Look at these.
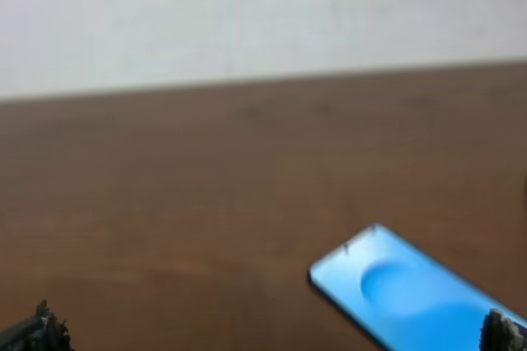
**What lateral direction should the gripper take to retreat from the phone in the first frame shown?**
Left.

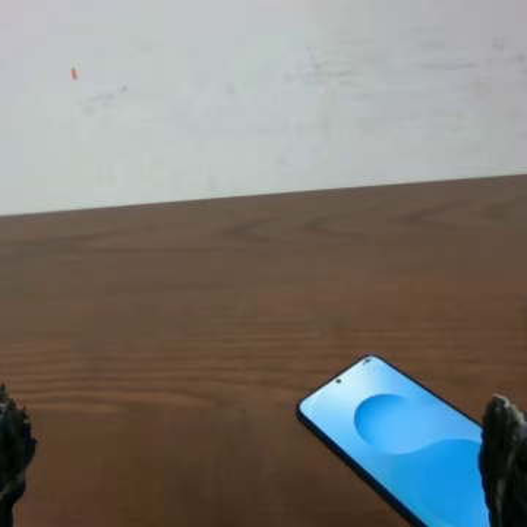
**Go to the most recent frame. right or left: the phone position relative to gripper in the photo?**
Right.

